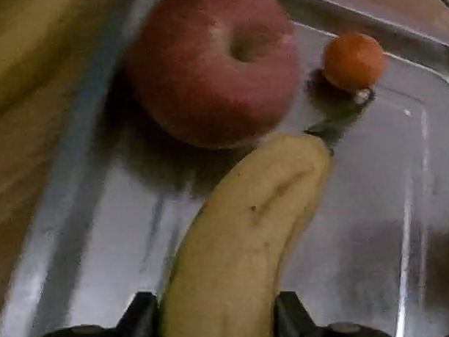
(1) Were the wrist camera rolled upside down about its lens axis, would the red apple show up to the right or left of the small orange fruit at (353,61)?
Solution: Right.
(2) Scanning the photo from its left edge to its right, does the centre come before or after the small orange fruit at (353,61)?
Solution: Before.
(3) Suppose the robot wants the steel tray at (431,254) to leave its view as fast as possible. Should it rotate the camera left or right?
Solution: Left.
(4) Suppose a sound pulse were emitted from the camera. Which would it hit later, the small orange fruit at (353,61) or the yellow banana?
Solution: The small orange fruit.
